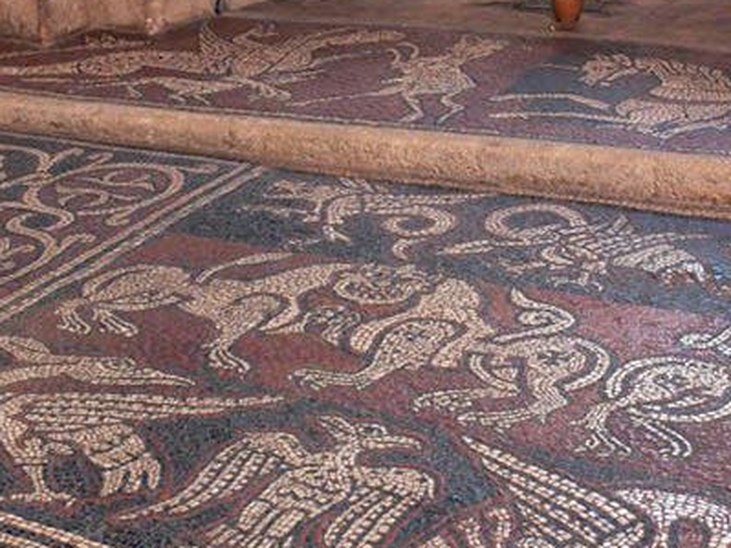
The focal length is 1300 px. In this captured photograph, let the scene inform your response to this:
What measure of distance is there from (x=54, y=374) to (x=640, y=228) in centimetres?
194

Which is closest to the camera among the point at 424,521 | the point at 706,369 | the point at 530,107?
the point at 424,521

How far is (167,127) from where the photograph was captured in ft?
16.9

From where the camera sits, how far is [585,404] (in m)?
3.10

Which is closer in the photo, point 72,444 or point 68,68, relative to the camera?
point 72,444

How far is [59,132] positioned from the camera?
5365 mm

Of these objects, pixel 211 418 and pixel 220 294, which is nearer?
pixel 211 418

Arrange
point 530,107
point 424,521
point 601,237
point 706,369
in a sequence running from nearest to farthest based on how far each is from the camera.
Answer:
point 424,521 < point 706,369 < point 601,237 < point 530,107

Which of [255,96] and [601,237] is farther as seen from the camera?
[255,96]

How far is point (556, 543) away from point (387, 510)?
1.19 ft

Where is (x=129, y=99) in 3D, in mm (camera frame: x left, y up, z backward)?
(977, 718, -5417)

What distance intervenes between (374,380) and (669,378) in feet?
2.41

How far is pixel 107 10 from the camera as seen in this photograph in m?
6.49

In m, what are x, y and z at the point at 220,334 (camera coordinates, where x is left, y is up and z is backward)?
(0.40, -0.17, -3.55)

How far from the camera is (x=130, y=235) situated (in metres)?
4.28

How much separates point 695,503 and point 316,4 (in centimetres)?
500

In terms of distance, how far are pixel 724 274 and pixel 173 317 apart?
1614 millimetres

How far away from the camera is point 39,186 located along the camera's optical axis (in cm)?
479

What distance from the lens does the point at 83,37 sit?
21.2ft

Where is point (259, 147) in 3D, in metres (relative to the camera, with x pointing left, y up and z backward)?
(0.41, 0.48, -4.99)

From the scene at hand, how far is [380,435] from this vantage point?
9.85 ft

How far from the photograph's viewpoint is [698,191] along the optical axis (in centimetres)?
436

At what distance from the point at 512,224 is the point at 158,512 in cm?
191
